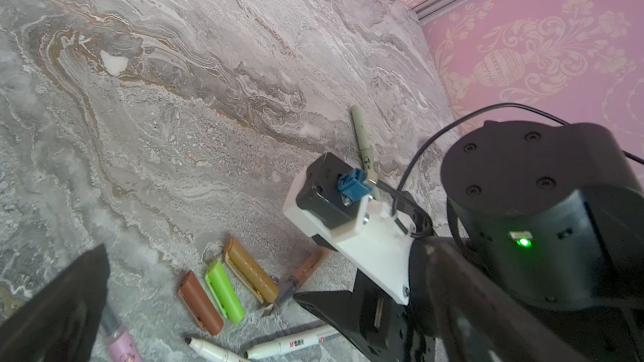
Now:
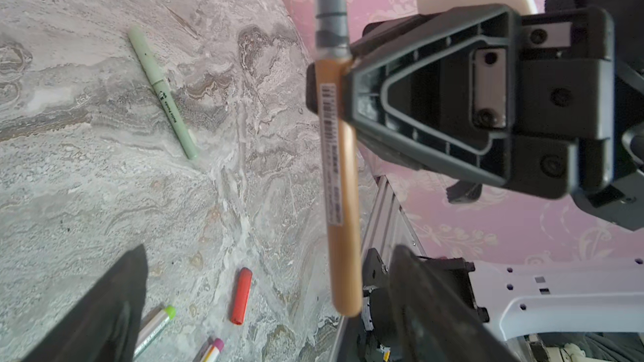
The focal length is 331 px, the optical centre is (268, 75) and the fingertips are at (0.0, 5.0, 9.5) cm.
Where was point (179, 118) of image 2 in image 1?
[375, 181]
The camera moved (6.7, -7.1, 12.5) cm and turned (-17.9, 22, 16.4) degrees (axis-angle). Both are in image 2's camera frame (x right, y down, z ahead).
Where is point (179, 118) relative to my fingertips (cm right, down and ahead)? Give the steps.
Same point in image 1: (375, 181)
Lens distortion: small
Without the rotation = (375, 181) rotated by (17.9, -22, -16.4) degrees = (252, 58)
Parallax in x = 252 − 179 = 73 px
Pixels from centre = 252 − 268 = -16 px
Depth = (focal length × move right − pixels from centre × move ahead) / parallax = (331 × 6.7 − (-16) × 12.5) / 73 = (2217.7 − (-200)) / 73 = 2417.7 / 73 = 33.1 cm
Right of the camera ≈ -8.9 cm
Down from the camera ≈ 4.0 cm
From the fingertips = (right, down, depth) − fingertips = (-8.9, 4.0, 33.1) − (0.0, 5.0, 9.5) = (-8.9, -1.0, 23.6) cm
Would the fingertips close on that exact spot? no
